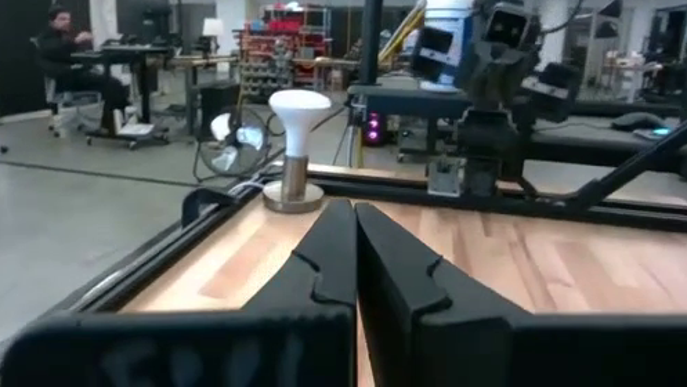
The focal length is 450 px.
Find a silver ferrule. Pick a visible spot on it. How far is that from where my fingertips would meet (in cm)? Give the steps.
Where the fingertips would meet: pixel (359, 220), depth: about 11.0 cm
Silver ferrule: pixel (293, 163), depth: about 69.5 cm
Ahead = object depth - fingertip depth = 69.5 - 11.0 = 58.5 cm
Right of the fingertips: about -4.7 cm
Down from the fingertips: about 1.4 cm
Distance = sqrt(ahead^2 + right^2 + down^2) = sqrt(58.5^2 + (-4.7)^2 + 1.4^2) = 58.7 cm
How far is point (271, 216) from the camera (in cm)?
66.3
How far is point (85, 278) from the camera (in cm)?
203.4
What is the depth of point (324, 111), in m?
0.67
